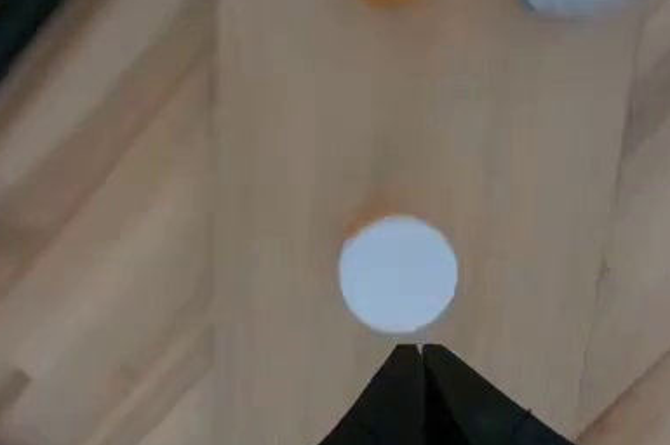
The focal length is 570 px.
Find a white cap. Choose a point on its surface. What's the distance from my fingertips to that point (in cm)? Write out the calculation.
Where the fingertips would meet: at (426, 378), depth ~ 11.0 cm
White cap: at (399, 268), depth ~ 21.1 cm
Forward = object depth - fingertip depth = 21.1 - 11.0 = 10.1 cm
Right of the fingertips ~ -0.1 cm
Down from the fingertips ~ -2.3 cm
Total distance = sqrt(forward**2 + right**2 + down**2) = sqrt(10.1**2 + (-0.1)**2 + (-2.3)**2) = 10.4 cm
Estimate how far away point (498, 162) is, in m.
0.27
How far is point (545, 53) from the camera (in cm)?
26.2
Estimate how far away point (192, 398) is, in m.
0.34
